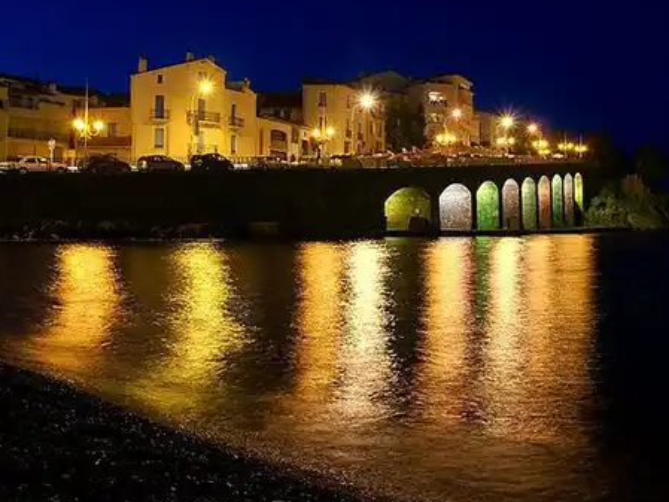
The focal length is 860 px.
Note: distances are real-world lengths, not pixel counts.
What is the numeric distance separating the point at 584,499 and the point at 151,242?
51909 millimetres

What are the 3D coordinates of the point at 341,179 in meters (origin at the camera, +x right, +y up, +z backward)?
(0.62, 5.91, -71.21)

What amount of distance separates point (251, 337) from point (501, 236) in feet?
181

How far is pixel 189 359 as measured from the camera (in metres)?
21.3

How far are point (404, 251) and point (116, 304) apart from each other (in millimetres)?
30099

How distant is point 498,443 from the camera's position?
1476cm

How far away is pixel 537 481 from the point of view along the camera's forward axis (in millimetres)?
12819

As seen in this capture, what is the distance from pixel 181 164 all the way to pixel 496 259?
97.2ft

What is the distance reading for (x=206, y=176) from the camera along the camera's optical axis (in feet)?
220

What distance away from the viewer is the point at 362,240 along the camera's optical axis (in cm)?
6718

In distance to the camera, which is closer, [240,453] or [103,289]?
[240,453]

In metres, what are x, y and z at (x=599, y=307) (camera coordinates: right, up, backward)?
(10.55, -2.25, -34.31)

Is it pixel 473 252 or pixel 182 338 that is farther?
pixel 473 252

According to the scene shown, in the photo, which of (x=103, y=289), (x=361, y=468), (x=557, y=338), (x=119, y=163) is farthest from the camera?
(x=119, y=163)

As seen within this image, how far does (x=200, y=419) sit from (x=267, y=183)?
53991mm

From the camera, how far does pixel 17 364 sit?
19.2m

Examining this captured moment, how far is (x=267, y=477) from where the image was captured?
12055 mm

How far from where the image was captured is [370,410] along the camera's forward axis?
662 inches

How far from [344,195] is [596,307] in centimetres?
3912

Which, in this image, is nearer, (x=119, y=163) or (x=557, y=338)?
(x=557, y=338)

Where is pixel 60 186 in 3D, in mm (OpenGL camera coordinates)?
(-20551, 4808, -64897)

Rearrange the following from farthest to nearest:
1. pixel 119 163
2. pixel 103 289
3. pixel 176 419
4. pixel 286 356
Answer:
1. pixel 119 163
2. pixel 103 289
3. pixel 286 356
4. pixel 176 419

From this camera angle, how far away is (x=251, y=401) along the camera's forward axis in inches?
683
